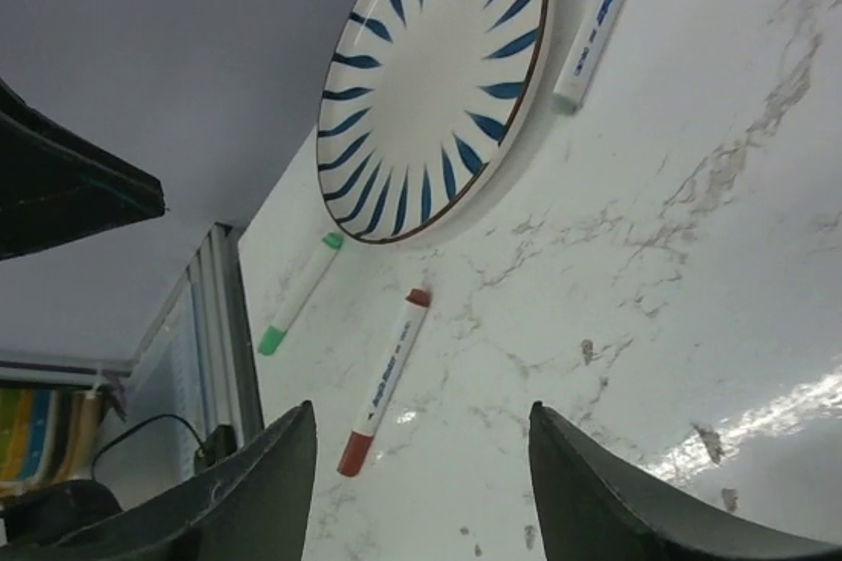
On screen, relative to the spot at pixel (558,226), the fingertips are lower.
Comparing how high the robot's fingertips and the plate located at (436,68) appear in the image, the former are lower.
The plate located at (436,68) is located 268 mm from the end effector's fingertips.
